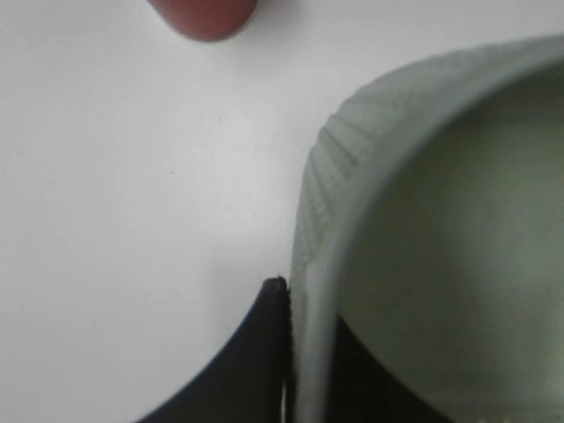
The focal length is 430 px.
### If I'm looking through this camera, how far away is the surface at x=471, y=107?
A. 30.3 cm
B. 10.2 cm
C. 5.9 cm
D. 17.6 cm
D

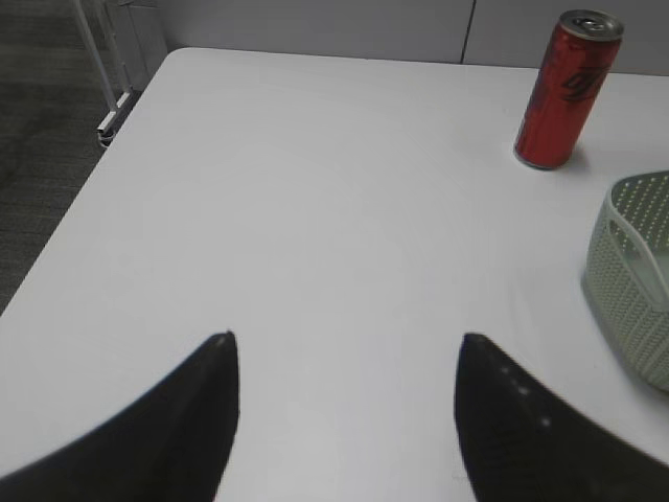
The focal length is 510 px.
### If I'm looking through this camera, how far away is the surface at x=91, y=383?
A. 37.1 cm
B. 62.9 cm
A

